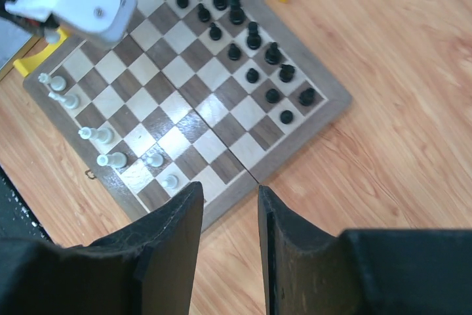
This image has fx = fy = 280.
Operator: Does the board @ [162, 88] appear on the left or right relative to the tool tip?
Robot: Left.
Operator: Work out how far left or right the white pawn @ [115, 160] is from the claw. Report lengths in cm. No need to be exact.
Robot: Left 14 centimeters.
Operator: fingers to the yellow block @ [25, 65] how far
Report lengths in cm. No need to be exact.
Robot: 36 centimeters.
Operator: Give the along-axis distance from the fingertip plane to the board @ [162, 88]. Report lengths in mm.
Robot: 192 millimeters.
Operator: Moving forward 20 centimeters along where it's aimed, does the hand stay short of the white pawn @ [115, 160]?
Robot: Nope.
